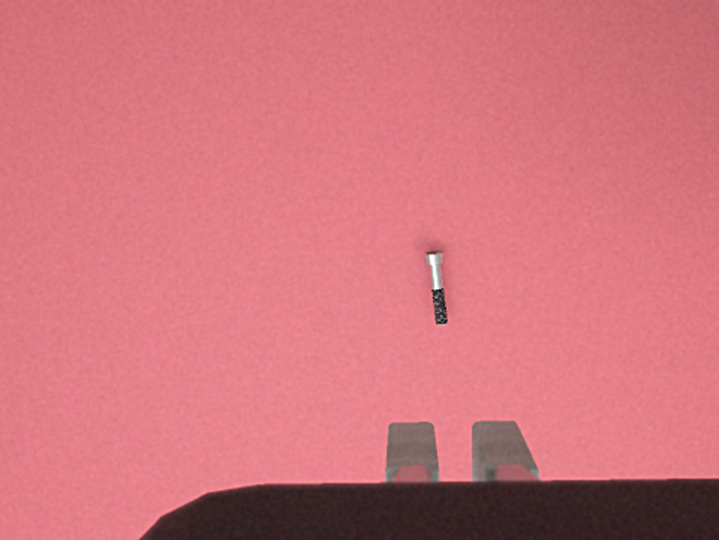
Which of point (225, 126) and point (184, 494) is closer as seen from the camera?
point (225, 126)

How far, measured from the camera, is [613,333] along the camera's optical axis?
40.0cm

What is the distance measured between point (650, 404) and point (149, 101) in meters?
0.362

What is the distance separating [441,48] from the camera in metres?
0.381

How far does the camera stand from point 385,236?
399mm

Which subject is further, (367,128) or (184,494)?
(184,494)

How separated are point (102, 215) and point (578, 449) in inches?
13.06

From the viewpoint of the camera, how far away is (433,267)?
1.280 feet

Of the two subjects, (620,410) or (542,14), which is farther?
(620,410)

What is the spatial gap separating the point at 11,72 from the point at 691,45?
0.400 meters

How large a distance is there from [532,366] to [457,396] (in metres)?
0.051

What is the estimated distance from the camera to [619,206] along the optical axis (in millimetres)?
388

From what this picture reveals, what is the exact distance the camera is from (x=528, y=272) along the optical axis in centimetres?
39.7

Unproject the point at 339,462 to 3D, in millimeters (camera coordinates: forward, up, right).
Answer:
(422, -124, -13)

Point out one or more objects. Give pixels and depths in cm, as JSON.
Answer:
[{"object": "bolt", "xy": [436, 285], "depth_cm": 39.1}]

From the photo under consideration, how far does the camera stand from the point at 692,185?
1.259 feet

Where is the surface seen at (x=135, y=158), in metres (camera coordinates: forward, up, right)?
(0.401, 0.067, -0.133)

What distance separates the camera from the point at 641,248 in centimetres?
39.1
